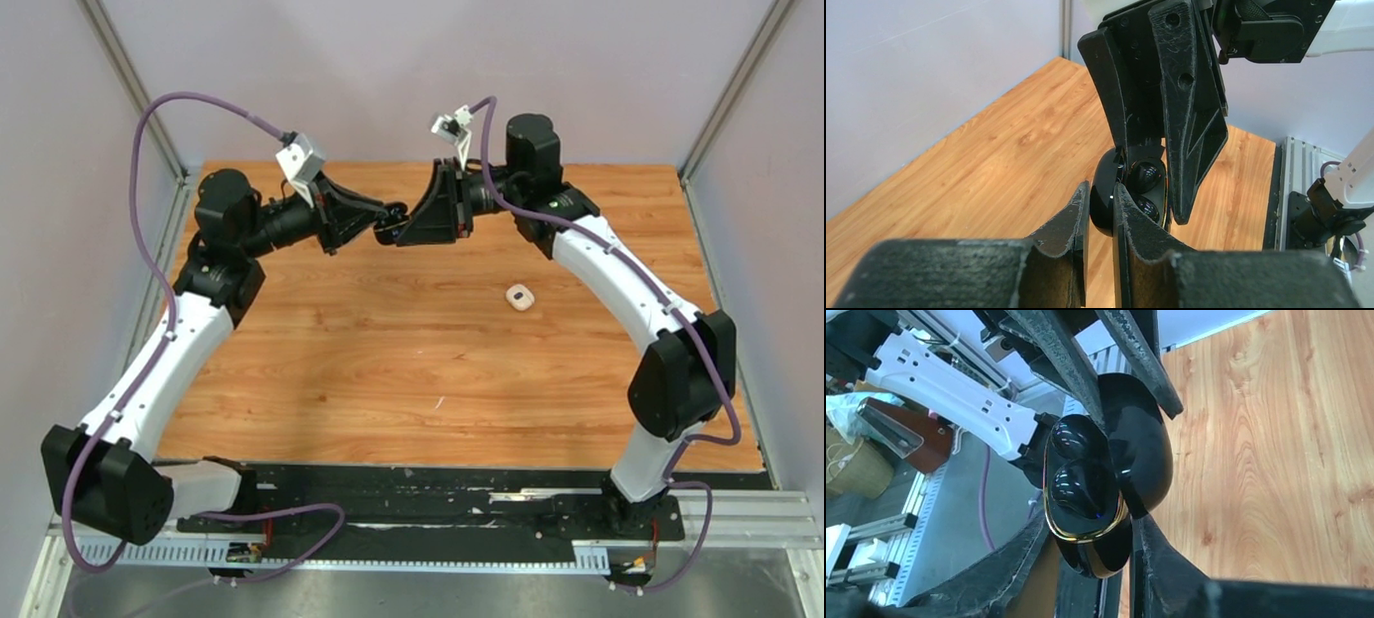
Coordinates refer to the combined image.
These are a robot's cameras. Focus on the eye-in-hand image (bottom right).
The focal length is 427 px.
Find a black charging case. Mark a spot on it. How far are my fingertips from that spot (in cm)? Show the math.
Where the fingertips would meet: at (1089, 520), depth ~ 14.9 cm
Black charging case: at (1136, 461), depth ~ 11.1 cm
Ahead = object depth - fingertip depth = 11.1 - 14.9 = -3.8 cm
Right of the fingertips ~ 1.4 cm
Down from the fingertips ~ -2.0 cm
Straight-line distance = sqrt(ahead**2 + right**2 + down**2) = sqrt((-3.8)**2 + 1.4**2 + (-2.0)**2) = 4.5 cm
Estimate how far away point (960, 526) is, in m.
0.817
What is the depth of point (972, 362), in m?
0.850
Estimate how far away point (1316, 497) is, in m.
0.452
